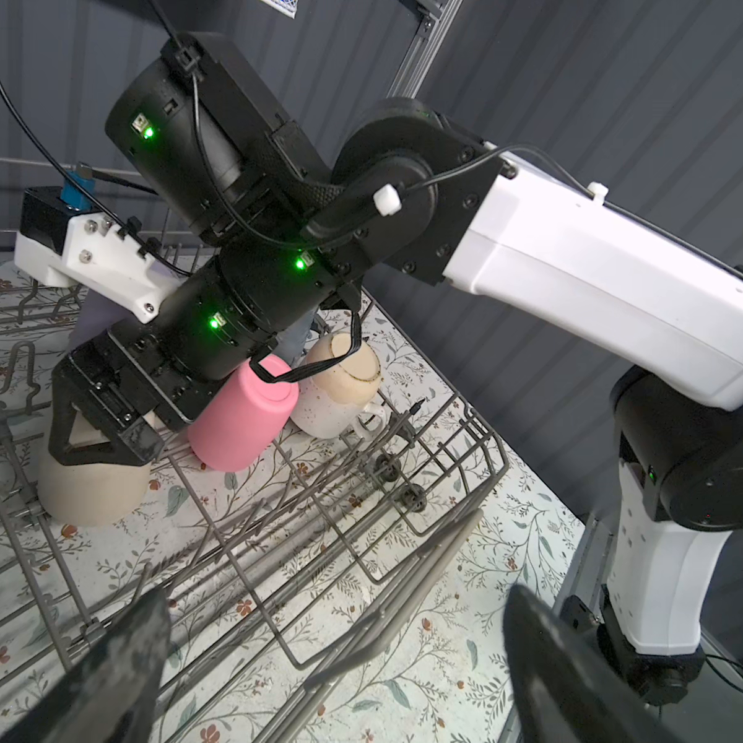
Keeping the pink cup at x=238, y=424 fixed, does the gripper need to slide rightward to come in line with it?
no

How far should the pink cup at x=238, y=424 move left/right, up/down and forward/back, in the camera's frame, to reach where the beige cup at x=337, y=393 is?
right 87 mm, then up 21 mm, then forward 81 mm

